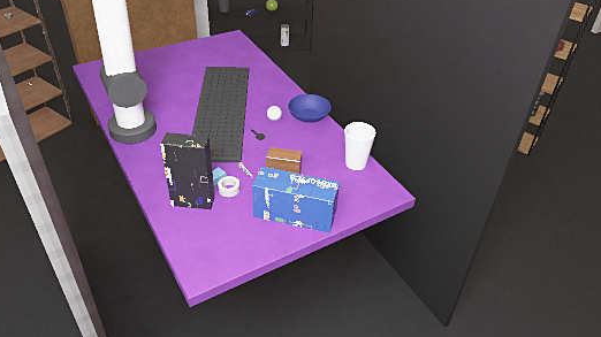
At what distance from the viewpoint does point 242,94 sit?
1467 millimetres

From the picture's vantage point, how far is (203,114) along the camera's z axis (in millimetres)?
1392

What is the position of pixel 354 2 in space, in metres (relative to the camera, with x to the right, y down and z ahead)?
(0.175, -0.545, 1.686)

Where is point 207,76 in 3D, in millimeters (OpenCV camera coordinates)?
(-273, -272, 1533)

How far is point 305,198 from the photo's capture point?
1.063 metres

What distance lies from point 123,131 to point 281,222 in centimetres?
47.5

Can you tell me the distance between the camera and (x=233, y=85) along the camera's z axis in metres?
1.500

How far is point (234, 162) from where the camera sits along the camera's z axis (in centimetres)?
127.3

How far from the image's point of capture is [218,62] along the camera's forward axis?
162.6 centimetres

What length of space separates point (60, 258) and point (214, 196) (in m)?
0.452

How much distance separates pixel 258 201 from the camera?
1105mm

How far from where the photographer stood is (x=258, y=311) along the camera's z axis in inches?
73.37

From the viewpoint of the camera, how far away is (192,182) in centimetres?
110.2

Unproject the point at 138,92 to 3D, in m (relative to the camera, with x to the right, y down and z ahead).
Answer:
(-0.382, -0.180, 1.236)

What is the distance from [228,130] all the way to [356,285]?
0.907m
